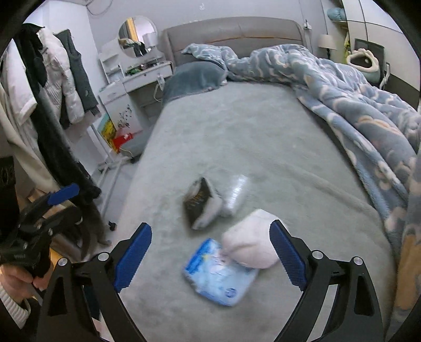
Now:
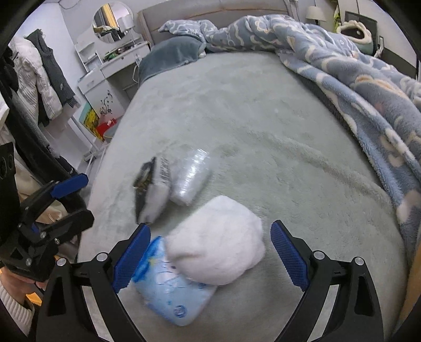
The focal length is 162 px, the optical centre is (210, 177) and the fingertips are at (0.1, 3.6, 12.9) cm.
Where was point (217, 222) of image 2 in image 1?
[263, 224]
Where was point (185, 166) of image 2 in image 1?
[231, 186]
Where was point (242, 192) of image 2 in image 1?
[270, 208]
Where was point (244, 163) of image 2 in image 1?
[271, 187]
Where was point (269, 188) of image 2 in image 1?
[289, 206]
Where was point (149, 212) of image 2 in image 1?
[203, 219]
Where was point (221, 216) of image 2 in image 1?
[265, 221]
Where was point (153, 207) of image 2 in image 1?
[207, 216]
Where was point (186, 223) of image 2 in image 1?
[241, 225]
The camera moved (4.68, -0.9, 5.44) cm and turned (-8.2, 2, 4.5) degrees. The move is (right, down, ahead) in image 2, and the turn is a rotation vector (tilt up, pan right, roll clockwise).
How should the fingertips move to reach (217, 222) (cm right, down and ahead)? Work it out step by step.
In image 1: (263, 224)
Lens distortion: too large to triangulate
Depth ≈ 10.4 cm
Right of the camera = (x - centre x) · depth / focal length = (217 - 210) · 10.4 / 162 = 0.4 cm
Down from the camera = (y - centre y) · depth / focal length = (222 - 177) · 10.4 / 162 = 2.9 cm
From the fingertips = (right, down, depth) - fingertips = (0.4, 2.9, 10.4) - (0.1, 3.6, 12.9) = (0.3, -0.7, -2.5) cm
Between the fingers? maybe
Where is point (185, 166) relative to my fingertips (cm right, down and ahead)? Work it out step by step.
In image 1: (231, 186)
Lens distortion: small
Without the rotation = (231, 186) rotated by (8.2, -2, -4.5) degrees = (225, 161)
Shift in x = 225 - 185 = 40 px
Pixels from centre = 225 - 210 = 15 px
Depth = (focal length · move right - pixels from centre · move ahead) / shift = (162 · 4.68 - 15 · 5.44) / 40 = (758.16 - 81.6) / 40 = 676.56 / 40 = 16.9 cm
Right of the camera = (x - centre x) · depth / focal length = (185 - 210) · 16.9 / 162 = -2.6 cm
Down from the camera = (y - centre y) · depth / focal length = (166 - 177) · 16.9 / 162 = -1.1 cm
From the fingertips = (right, down, depth) - fingertips = (-2.6, -1.1, 16.9) - (0.1, 3.6, 12.9) = (-2.7, -4.7, 4.0) cm
Between the fingers? no
